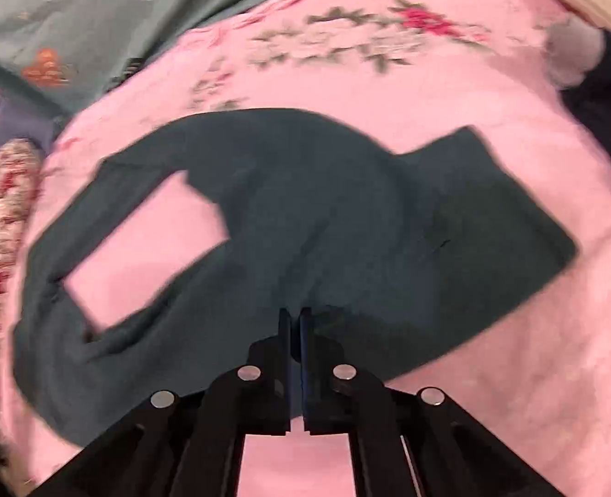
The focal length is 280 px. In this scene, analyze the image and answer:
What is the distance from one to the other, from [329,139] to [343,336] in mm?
125

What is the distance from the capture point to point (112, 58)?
40.8 centimetres

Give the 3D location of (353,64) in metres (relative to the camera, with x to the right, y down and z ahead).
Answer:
(0.046, -0.170, 0.220)

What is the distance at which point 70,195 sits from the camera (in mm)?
372

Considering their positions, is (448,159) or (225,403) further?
(448,159)

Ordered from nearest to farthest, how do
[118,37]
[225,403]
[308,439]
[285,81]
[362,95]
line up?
[225,403] < [308,439] < [362,95] < [285,81] < [118,37]

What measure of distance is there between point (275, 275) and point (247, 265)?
20 mm

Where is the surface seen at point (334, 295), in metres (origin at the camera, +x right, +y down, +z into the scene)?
(0.014, 0.023, 0.140)

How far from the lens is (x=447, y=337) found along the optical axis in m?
0.114

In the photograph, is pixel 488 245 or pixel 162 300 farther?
pixel 162 300

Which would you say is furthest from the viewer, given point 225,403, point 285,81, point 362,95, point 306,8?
point 306,8

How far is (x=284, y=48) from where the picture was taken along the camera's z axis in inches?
10.62

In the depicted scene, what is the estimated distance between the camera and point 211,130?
22.2 centimetres

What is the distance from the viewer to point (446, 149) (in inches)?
6.15

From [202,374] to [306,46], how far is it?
325mm

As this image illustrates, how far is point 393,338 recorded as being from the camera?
4.85 inches

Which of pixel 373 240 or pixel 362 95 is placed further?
pixel 362 95

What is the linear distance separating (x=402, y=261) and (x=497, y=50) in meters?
0.269

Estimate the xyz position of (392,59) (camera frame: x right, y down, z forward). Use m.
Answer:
(0.082, -0.172, 0.209)

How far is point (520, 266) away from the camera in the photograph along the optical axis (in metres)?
0.114

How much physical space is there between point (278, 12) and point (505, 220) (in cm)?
42.6

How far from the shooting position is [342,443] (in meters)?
0.108

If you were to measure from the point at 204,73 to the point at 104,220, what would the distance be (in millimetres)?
235
